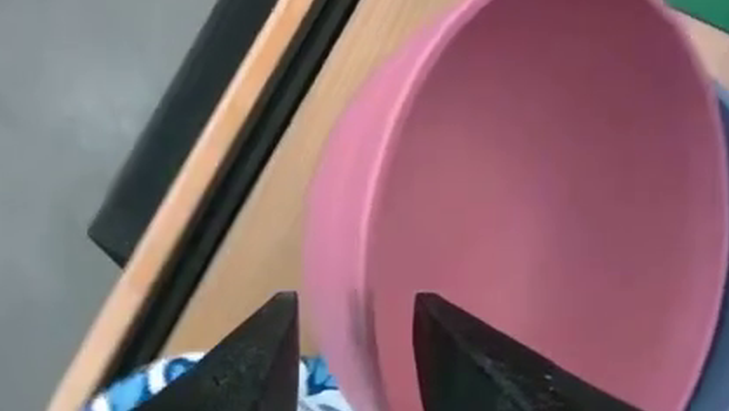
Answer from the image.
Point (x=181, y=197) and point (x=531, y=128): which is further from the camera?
Point (x=181, y=197)
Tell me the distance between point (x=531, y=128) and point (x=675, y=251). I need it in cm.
About 6.0 centimeters
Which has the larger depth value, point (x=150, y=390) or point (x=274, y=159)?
Point (x=274, y=159)
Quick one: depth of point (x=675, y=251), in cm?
About 18.7 centimeters
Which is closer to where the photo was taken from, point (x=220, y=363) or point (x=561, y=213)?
Point (x=220, y=363)
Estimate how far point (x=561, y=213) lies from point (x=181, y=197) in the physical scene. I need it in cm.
About 20.1 centimeters
